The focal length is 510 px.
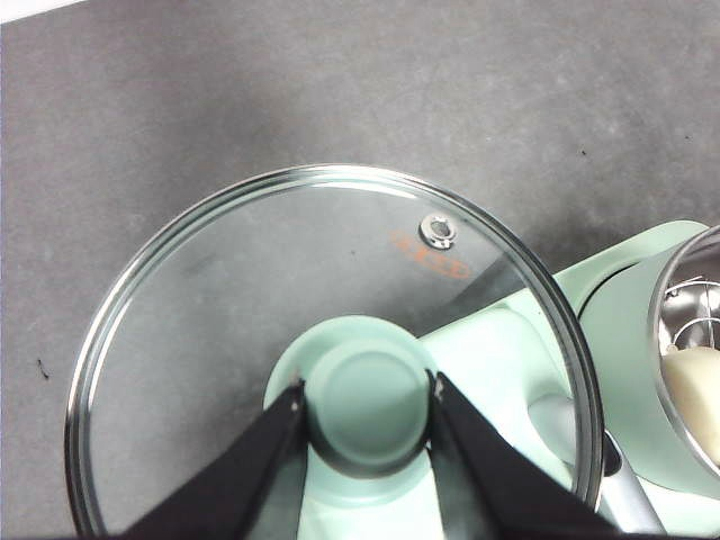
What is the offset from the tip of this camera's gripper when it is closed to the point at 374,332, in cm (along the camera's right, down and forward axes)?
(0.0, -1.5, -0.6)

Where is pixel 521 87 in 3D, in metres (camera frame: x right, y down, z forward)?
(0.137, -0.164, 0.459)

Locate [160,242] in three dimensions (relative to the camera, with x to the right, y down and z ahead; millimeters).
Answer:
(-64, -9, 157)

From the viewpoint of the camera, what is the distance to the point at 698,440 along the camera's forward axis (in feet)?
0.887

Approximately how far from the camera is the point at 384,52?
0.453 meters

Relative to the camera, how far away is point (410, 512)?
188 mm

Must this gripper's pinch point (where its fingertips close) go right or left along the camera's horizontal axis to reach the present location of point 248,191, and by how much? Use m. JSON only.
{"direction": "left", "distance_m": 0.040}

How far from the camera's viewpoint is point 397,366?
110 mm

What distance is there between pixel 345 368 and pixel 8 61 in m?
0.456

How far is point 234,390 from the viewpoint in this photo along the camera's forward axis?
0.363 m

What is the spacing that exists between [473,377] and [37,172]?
1.157 ft

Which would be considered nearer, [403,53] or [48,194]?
[48,194]

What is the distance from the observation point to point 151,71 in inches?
16.63

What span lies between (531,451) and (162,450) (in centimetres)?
24.1

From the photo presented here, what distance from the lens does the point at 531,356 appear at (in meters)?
0.305

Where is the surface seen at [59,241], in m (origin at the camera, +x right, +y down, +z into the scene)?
(-0.228, -0.022, 0.378)

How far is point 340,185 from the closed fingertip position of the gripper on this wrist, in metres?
0.077

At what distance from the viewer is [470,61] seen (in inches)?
18.15

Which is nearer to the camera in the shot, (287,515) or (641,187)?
(287,515)

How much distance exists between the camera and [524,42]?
47.3cm

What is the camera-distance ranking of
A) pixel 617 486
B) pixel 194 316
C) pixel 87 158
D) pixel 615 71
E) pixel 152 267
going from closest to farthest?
pixel 152 267
pixel 617 486
pixel 194 316
pixel 87 158
pixel 615 71

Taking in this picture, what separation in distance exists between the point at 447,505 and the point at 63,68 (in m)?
0.462

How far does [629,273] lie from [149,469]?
33.8 cm

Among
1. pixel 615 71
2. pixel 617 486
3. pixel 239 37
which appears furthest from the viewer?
pixel 615 71

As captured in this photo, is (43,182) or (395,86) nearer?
(43,182)

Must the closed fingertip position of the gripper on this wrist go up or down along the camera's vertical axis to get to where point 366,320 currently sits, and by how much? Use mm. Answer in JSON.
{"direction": "up", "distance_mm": 18}

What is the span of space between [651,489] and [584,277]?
0.141 metres
